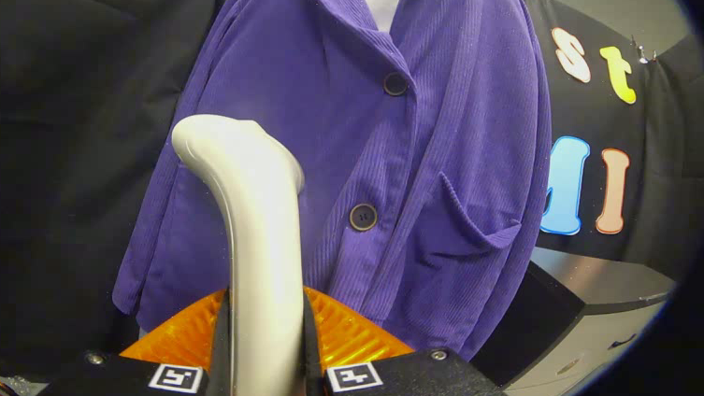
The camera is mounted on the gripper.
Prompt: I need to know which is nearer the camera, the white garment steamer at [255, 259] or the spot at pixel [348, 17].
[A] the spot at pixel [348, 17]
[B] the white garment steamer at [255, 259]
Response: [B] the white garment steamer at [255, 259]

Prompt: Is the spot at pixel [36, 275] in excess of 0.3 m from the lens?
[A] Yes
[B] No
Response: [A] Yes

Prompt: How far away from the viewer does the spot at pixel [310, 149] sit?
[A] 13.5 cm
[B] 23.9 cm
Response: [B] 23.9 cm

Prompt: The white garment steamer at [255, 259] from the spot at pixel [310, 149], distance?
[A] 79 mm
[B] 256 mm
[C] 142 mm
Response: [C] 142 mm

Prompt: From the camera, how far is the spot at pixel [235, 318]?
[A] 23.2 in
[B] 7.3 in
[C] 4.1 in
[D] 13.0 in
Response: [C] 4.1 in

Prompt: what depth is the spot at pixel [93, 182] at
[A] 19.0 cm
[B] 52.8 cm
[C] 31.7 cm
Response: [B] 52.8 cm

